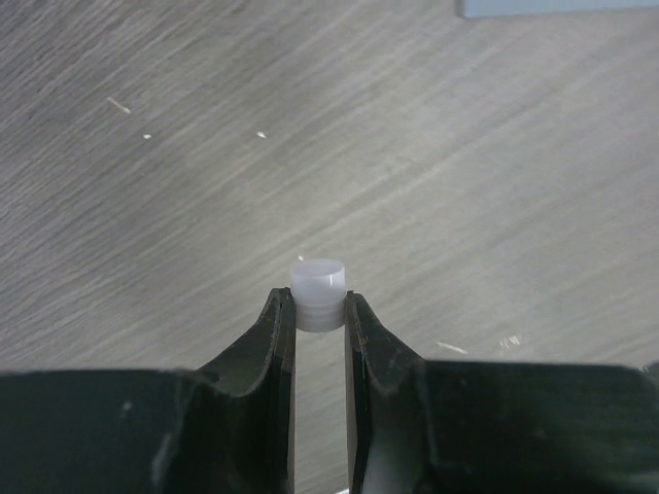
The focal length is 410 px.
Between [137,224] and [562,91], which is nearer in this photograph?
[562,91]

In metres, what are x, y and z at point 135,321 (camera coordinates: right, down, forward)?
(-0.122, 0.045, 0.252)

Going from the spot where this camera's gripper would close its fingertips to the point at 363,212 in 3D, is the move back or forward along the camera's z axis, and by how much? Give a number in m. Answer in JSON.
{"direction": "forward", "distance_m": 0.074}

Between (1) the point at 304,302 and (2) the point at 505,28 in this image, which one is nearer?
(1) the point at 304,302

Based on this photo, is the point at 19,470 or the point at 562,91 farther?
the point at 562,91

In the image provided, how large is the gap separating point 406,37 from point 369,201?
3.18 inches

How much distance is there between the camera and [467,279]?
249 millimetres

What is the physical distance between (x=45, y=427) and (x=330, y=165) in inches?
7.44

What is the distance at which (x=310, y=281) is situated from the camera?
13.5cm

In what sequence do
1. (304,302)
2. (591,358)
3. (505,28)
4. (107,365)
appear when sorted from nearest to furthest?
(304,302) → (505,28) → (107,365) → (591,358)

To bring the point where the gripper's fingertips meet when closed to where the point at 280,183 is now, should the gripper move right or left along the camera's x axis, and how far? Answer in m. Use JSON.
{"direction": "left", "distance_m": 0.023}

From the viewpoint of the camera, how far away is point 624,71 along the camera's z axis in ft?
0.64

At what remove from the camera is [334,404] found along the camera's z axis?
0.30m

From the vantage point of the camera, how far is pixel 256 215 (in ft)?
0.72

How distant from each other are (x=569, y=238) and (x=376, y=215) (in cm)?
11.8

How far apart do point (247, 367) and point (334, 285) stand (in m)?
0.06

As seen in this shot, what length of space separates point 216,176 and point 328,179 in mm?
58

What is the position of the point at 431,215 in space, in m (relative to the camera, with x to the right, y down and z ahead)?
(0.057, -0.019, 0.226)

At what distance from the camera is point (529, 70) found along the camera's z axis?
0.19 metres

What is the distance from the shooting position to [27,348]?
258mm

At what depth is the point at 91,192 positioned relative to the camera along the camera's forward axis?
0.21 meters

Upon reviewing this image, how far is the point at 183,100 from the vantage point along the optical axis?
0.19 metres

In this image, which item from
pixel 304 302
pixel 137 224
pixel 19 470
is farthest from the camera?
pixel 137 224

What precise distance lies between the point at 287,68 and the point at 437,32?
2.75 inches

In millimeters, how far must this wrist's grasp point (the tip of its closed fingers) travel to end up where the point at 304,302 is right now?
12

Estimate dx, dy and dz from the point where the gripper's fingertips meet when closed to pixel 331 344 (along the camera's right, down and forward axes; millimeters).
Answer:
(4, 45, 119)

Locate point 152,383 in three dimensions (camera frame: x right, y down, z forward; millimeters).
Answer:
(-16, 12, 37)
